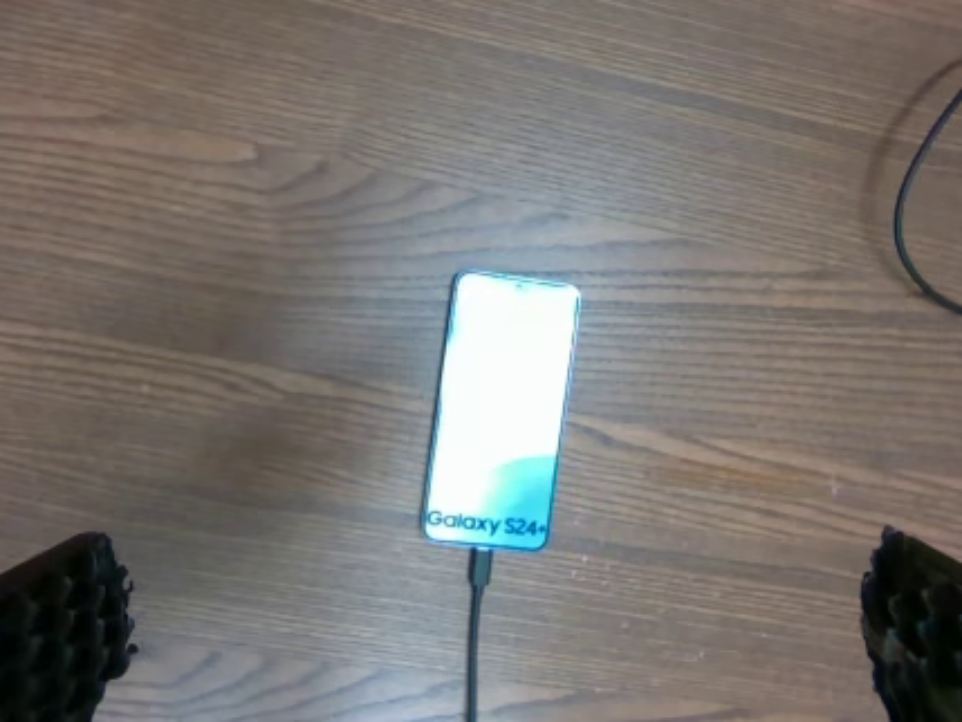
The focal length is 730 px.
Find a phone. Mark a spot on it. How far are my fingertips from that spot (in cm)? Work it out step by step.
Where the fingertips would meet: pixel (467, 577), depth ≈ 9.5 cm
Phone: pixel (505, 382), depth ≈ 42.6 cm
Ahead = object depth − fingertip depth = 42.6 − 9.5 = 33.1 cm
Right of the fingertips ≈ 1.9 cm
Down from the fingertips ≈ 0.3 cm
Straight-line distance = √(ahead² + right² + down²) = √(33.1² + 1.9² + 0.3²) = 33.2 cm
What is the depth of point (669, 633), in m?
0.447
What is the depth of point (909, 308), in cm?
47.9
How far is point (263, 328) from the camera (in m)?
0.413
